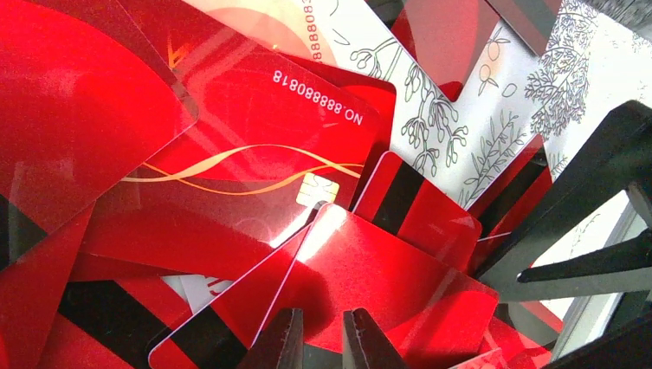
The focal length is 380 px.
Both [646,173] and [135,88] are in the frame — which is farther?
[646,173]

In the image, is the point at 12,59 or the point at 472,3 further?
the point at 472,3

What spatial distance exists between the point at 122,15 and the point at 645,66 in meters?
0.253

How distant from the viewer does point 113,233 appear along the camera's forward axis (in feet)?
0.241

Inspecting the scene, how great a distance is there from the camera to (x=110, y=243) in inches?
2.89

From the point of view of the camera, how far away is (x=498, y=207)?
15.0cm

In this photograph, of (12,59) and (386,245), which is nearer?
(12,59)

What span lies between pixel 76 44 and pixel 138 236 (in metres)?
0.037

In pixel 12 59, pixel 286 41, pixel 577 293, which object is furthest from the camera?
pixel 577 293

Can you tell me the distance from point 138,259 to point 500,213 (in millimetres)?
132

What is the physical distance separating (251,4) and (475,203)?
4.11 inches

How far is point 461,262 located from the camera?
0.429 feet

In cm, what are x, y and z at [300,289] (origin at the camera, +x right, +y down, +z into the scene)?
(-0.7, 2.8, 9.7)

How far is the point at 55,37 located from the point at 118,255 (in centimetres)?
4.1

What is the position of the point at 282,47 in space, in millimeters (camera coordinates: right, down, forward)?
(-10, -33, 91)

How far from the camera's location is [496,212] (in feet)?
0.490

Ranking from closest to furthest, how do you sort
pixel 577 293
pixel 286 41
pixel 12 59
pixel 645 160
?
pixel 12 59
pixel 286 41
pixel 645 160
pixel 577 293

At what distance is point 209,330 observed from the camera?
8.7 cm

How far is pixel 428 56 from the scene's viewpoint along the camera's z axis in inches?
4.64

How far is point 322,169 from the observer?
9.7 cm

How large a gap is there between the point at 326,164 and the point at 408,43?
47mm

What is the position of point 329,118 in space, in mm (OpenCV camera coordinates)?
(1, -17, 97)

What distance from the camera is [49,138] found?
0.212 feet
